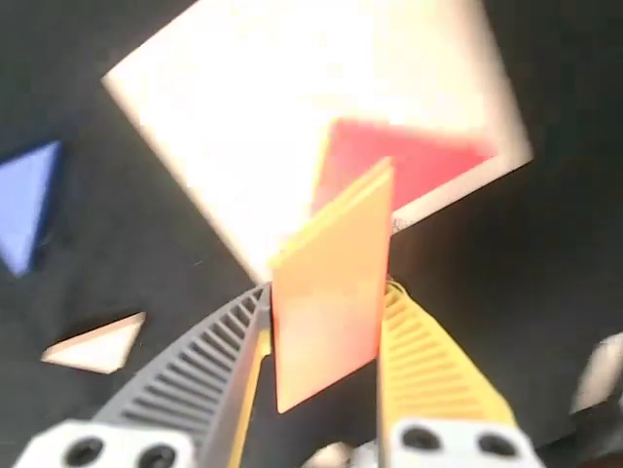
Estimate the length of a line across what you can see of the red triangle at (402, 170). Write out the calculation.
Physical span ≈ 3.4 cm
Edges: (400, 208), (405, 131)
Span in the image = √((405 − 400)² + (208 − 131)²) = 77 px
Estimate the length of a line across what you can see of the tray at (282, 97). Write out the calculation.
Physical span ≈ 13.6 cm
Edges: (166, 166), (491, 40)
Span in the image = √((491 − 166)² + (166 − 40)²) = 349 px
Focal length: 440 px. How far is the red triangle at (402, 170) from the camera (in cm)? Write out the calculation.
Depth = focal length × physical span ÷ span in the image = 440 × 3.4 ÷ 77 = 19.4 cm
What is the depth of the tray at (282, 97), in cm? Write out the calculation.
Depth = focal length × physical span ÷ span in the image = 440 × 13.6 ÷ 349 = 17.1 cm
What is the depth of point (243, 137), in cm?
17.9
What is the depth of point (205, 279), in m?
0.217
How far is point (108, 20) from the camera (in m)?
0.164
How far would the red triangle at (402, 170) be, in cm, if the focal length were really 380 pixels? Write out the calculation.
Depth = focal length × physical span ÷ span in the image = 380 × 3.4 ÷ 77 = 16.8 cm
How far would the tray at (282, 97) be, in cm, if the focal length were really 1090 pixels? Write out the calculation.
Depth = focal length × physical span ÷ span in the image = 1090 × 13.6 ÷ 349 = 42.5 cm
